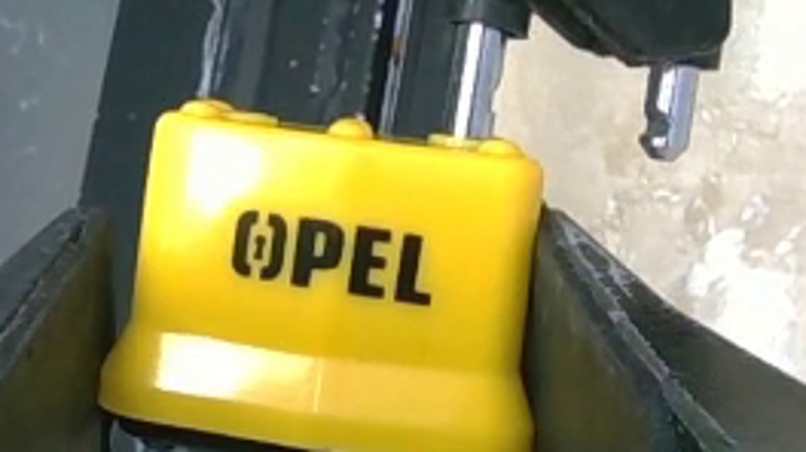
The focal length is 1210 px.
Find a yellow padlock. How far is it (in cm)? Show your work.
Location: (331, 273)
Endpoints: (138, 265), (522, 314)
Size in the image = √((522 - 138)² + (314 - 265)²) = 387 px
Actual size ≈ 4.2 cm
Distance = focal length · actual size / size in the image = 1210 · 4.2 / 387 = 13.1 cm
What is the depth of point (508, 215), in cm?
13.0
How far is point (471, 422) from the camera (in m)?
0.127
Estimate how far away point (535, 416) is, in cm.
13.4
